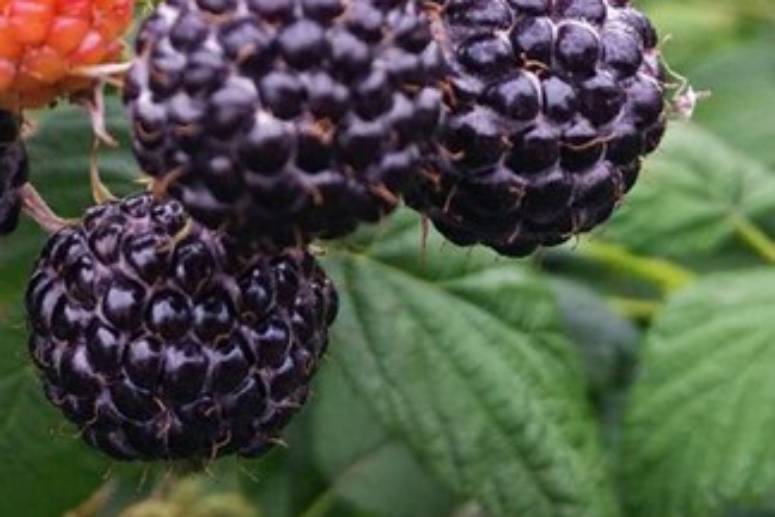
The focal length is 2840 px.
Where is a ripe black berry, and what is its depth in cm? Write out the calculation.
Location: (285, 89)
Opposite edges: (139, 161), (426, 20)
Size in the image = sqrt((426 - 139)**2 + (161 - 20)**2) = 320 px
True size ~ 1.5 cm
Depth = focal length * true size / size in the image = 2840 * 1.5 / 320 = 13.3 cm
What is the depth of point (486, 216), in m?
0.140
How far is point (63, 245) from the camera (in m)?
0.146
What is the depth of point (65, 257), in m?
0.145
